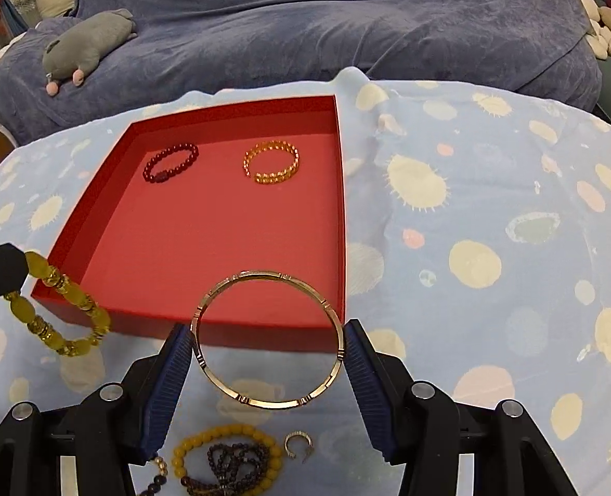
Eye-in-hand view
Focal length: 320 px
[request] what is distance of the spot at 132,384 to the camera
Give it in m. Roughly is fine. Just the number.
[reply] 0.07
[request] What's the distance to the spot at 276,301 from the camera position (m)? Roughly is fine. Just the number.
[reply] 0.23
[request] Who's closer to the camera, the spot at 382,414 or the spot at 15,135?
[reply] spot at 382,414
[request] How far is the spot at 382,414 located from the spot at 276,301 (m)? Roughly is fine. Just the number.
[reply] 0.16
